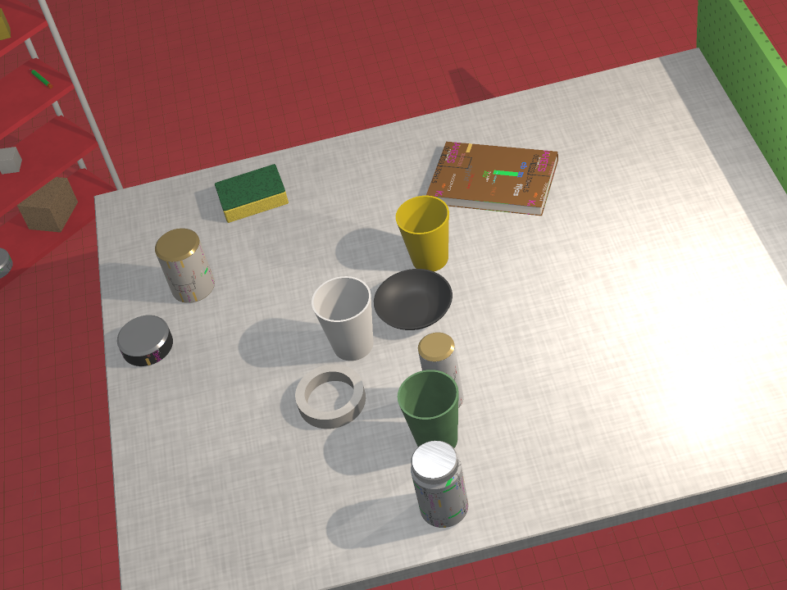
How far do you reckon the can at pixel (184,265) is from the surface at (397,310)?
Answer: 0.35m.
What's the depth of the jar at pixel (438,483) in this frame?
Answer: 1.74m.
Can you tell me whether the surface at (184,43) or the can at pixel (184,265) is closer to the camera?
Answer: The can at pixel (184,265).
